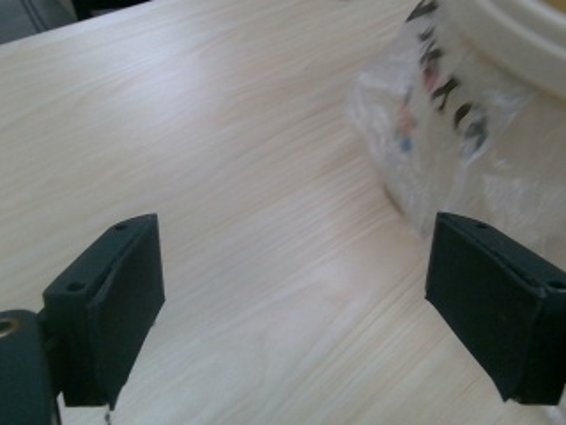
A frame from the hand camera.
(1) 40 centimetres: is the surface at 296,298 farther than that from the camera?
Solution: No
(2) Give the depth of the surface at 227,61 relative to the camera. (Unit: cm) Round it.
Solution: Around 35 centimetres
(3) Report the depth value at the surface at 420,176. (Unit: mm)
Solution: Around 222 millimetres
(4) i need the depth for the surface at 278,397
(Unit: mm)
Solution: Around 198 millimetres
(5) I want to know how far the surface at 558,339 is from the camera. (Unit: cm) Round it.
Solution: Around 7 centimetres
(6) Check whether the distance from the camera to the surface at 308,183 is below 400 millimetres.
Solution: Yes
